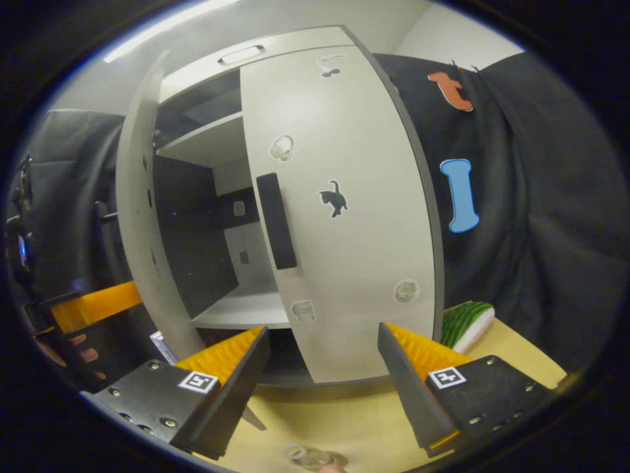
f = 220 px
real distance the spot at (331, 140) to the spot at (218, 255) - 17.8 inches
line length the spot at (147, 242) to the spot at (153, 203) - 3.8 inches
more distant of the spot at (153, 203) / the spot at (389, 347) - The spot at (153, 203)
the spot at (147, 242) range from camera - 11.3 inches
